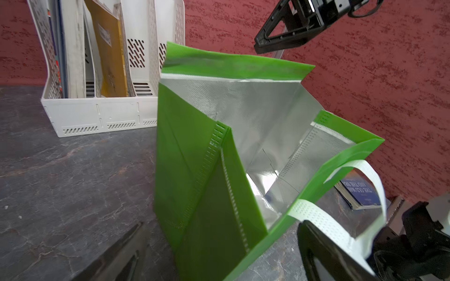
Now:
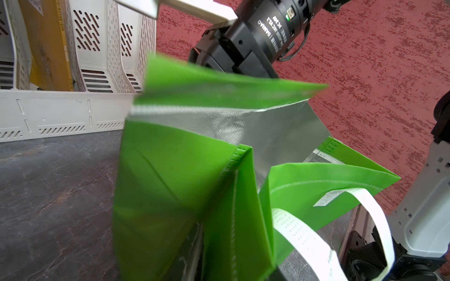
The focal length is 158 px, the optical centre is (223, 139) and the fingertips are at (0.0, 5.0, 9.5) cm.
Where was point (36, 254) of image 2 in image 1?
[108, 203]
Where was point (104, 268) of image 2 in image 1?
[148, 219]
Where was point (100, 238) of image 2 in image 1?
[145, 200]
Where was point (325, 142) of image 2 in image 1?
[319, 115]
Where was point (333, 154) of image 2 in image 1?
[327, 125]
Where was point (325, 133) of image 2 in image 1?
[318, 107]
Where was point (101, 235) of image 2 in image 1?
[146, 198]
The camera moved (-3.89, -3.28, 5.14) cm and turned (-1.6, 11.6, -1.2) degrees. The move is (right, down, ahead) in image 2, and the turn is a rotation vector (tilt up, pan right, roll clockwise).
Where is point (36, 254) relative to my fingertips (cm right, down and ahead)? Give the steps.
Same point in image 1: (108, 203)
Lens distortion: small
Corrected for the turn = (108, 203) rotated by (1.6, -11.6, 1.2) degrees = (50, 207)
Shift in y = 207 - 254 = -47 px
Pixels from centre = 207 - 139 = 68 px
Depth = (focal length * move down - pixels from centre * move ahead) / shift = (158 * (-3.28) - 68 * 5.14) / (-47) = (-518.24 - 349.52) / (-47) = -867.76 / (-47) = 18.5 cm
Right of the camera: about -22.0 cm
Down from the camera: about 12.7 cm
From the fingertips = (right, down, depth) - fingertips = (-22.0, 12.7, 18.5) - (0.0, 5.0, 9.5) = (-22.0, 7.7, 9.0) cm
Would the fingertips close on that exact spot? no
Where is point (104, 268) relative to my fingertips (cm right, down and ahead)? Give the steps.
Same point in image 1: (148, 219)
Lens distortion: small
Corrected for the turn = (148, 219) rotated by (1.6, -11.6, 1.2) degrees = (104, 221)
Shift in y = 221 - 268 = -47 px
Pixels from centre = 221 - 139 = 82 px
Depth = (focal length * move down - pixels from centre * move ahead) / shift = (158 * (-3.28) - 82 * 5.14) / (-47) = (-518.24 - 421.48) / (-47) = -939.72 / (-47) = 20.0 cm
Right of the camera: about -15.1 cm
Down from the camera: about 15.4 cm
From the fingertips = (right, down, depth) - fingertips = (-15.1, 15.4, 20.0) - (0.0, 5.0, 9.5) = (-15.1, 10.4, 10.5) cm
Would the fingertips close on that exact spot? no
